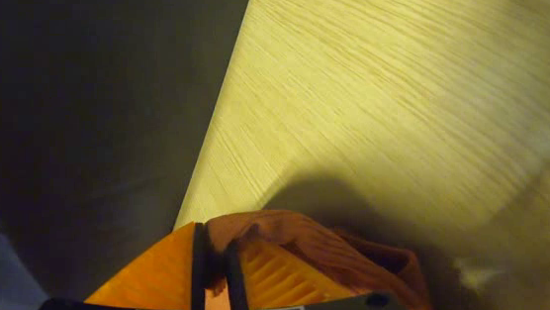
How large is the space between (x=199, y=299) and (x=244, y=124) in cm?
18.5

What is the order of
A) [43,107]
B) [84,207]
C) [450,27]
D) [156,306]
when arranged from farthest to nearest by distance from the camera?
1. [84,207]
2. [43,107]
3. [450,27]
4. [156,306]

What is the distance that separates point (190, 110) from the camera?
0.831 feet

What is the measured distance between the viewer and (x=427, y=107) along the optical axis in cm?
14.5

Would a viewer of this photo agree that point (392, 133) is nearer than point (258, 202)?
Yes

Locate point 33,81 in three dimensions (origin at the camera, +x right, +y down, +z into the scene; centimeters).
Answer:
(-14.0, -4.2, 14.3)

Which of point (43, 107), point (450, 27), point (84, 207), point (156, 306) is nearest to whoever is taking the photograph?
point (156, 306)

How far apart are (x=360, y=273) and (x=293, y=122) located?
12.6 centimetres

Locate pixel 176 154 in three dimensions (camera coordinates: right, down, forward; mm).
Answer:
(-88, 1, 282)

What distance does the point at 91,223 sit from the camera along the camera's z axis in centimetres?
27.1

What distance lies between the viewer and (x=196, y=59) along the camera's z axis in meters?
0.22

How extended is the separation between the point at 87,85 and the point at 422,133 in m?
0.20

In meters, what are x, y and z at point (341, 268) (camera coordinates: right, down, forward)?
(0.031, 0.058, 0.132)

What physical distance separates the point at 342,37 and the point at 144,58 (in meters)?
0.13

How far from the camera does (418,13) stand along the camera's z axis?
5.23 inches

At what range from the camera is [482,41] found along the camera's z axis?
0.372 ft

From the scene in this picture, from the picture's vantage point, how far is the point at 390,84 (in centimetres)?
15.8

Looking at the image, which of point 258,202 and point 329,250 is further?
point 258,202

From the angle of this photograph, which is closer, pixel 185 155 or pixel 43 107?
pixel 43 107

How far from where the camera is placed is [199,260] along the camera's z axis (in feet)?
0.38

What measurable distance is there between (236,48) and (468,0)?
18.2 centimetres

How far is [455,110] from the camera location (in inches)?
5.23

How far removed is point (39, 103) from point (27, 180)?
0.262 ft
